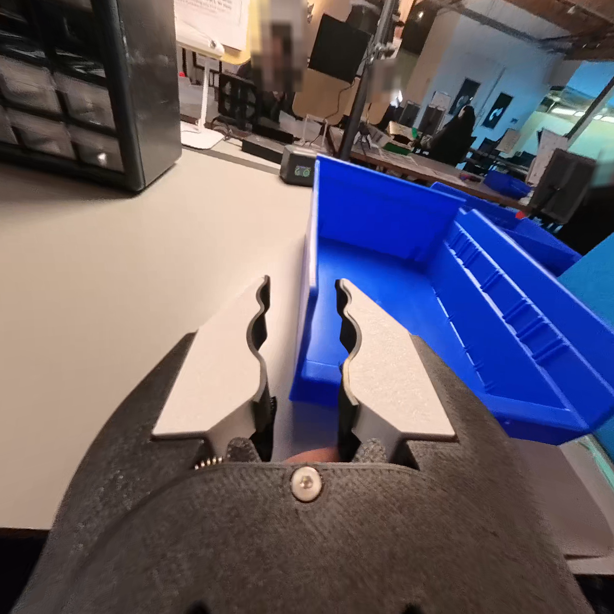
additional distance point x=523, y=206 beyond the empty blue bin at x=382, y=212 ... 1.532 m
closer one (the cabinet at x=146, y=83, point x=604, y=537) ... point x=604, y=537
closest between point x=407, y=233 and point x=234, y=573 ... point x=234, y=573
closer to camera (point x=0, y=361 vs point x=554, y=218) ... point x=0, y=361
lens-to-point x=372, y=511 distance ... 0.047 m
